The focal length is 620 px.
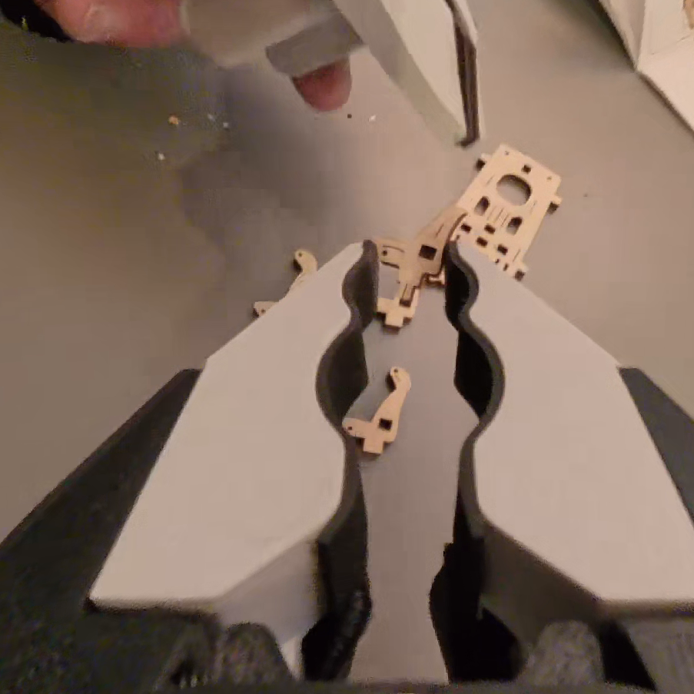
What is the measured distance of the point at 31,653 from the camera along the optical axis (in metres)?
0.064

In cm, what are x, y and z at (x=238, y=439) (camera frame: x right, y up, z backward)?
(-1.3, -1.2, -8.5)

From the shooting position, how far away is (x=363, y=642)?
17.0 centimetres

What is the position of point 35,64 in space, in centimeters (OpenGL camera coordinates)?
(-10.4, 9.7, -21.8)

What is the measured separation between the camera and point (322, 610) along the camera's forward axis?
0.079 m

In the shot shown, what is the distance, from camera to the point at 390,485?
0.604ft

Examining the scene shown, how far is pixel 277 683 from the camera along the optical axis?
5.6cm

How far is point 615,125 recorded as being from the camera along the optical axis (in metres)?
0.235

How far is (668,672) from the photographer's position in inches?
2.23

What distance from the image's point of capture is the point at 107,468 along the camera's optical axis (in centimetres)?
8.2

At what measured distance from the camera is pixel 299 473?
79 millimetres
